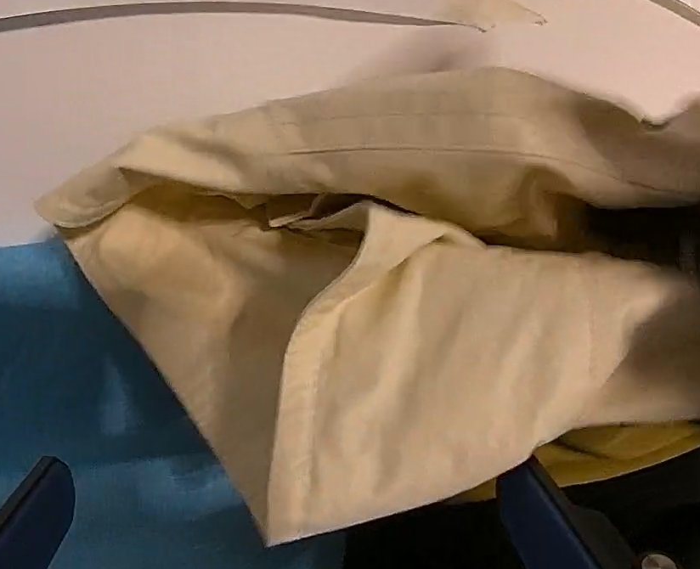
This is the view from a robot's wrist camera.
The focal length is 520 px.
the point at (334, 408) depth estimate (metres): 0.105
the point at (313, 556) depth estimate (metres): 0.144
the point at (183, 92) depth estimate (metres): 0.153
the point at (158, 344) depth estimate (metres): 0.138
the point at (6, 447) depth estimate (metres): 0.156
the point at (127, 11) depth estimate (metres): 0.132
